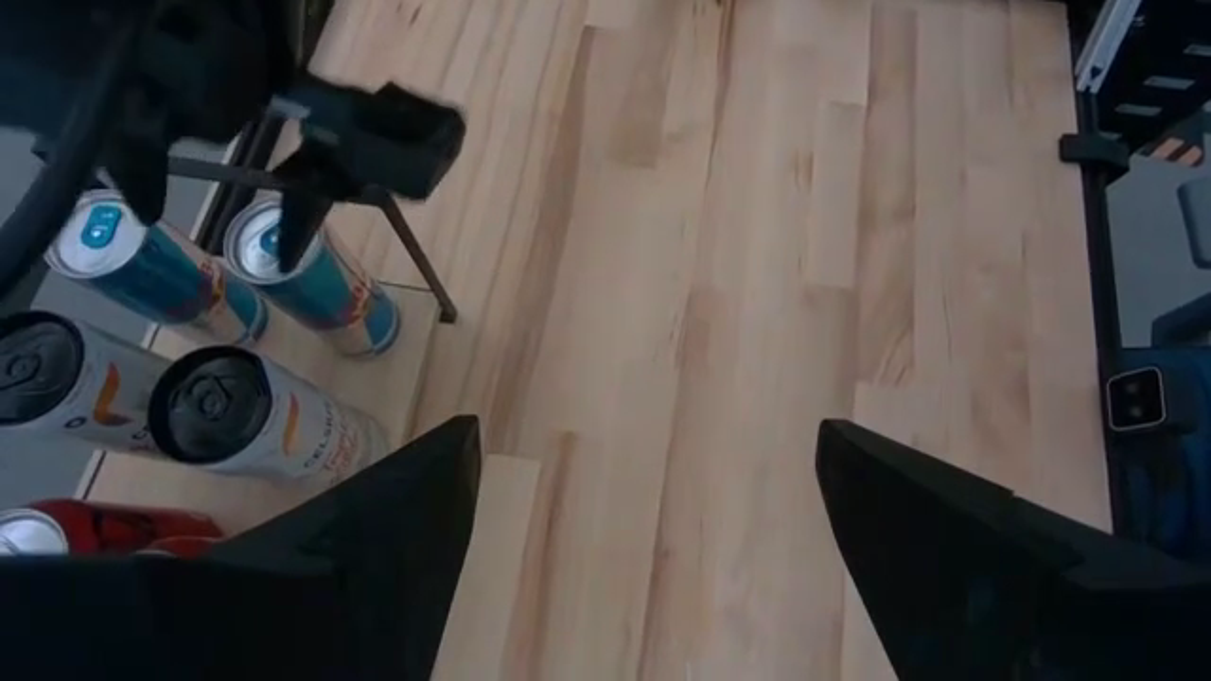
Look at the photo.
Suppose an object were set at the exact midpoint of the dark-topped can located at (246, 422) and the red can located at (61, 526). Would it show up left of the dark-topped can located at (246, 422) in the image? -> Yes
Taking error as where the robot ended minus where it should be, in image x increasing rightward: if it should be at the red can located at (61, 526) but ended at the dark-topped can located at (246, 422), is the error negative or positive? -> Positive
If a scanner read this picture from top to bottom, which of the dark-topped can located at (246, 422) or the red can located at (61, 526) would get scanned last? -> The red can
